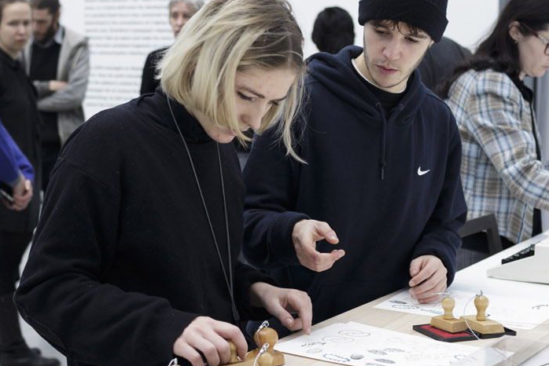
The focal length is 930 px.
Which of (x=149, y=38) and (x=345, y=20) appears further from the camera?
(x=149, y=38)

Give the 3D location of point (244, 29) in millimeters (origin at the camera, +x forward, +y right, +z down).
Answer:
(1472, -48, -242)

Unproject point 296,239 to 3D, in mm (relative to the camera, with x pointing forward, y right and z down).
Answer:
(1748, 42, 106)

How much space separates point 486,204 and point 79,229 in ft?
5.42

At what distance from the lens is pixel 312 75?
2129 mm

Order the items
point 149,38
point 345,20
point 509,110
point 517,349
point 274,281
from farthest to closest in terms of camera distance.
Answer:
point 149,38 → point 345,20 → point 509,110 → point 274,281 → point 517,349

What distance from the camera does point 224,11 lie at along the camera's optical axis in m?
1.49

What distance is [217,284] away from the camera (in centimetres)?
167

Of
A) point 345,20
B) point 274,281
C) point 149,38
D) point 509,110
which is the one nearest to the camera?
point 274,281

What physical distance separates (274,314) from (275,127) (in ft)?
1.45

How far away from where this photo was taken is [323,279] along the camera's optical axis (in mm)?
2063

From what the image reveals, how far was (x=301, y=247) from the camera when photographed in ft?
5.71

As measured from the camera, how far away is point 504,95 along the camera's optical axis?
8.59 ft

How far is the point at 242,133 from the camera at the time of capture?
1.59 m

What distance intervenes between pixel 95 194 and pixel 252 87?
302mm

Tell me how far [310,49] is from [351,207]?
10.8 feet

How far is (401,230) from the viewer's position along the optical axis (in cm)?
210

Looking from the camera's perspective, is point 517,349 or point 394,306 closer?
point 517,349

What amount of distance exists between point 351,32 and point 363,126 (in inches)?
66.8

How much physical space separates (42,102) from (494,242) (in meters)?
2.91

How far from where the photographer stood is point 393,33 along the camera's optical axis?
1991 mm

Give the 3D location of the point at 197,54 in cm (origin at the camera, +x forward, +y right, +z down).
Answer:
(150, -12, -21)

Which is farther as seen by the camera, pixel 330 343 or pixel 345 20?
pixel 345 20
